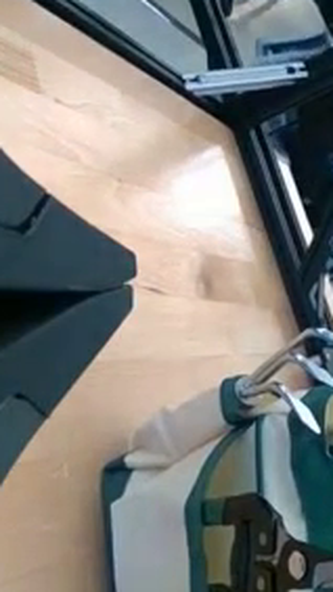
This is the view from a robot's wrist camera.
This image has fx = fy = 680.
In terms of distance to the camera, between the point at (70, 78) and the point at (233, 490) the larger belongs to the point at (70, 78).
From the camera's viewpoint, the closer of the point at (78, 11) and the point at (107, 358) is the point at (107, 358).
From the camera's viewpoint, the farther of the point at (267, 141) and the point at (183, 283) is the point at (267, 141).
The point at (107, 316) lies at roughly 9 cm from the camera.
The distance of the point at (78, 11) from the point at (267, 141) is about 33 cm.
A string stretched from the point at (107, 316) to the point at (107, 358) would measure 33 cm.
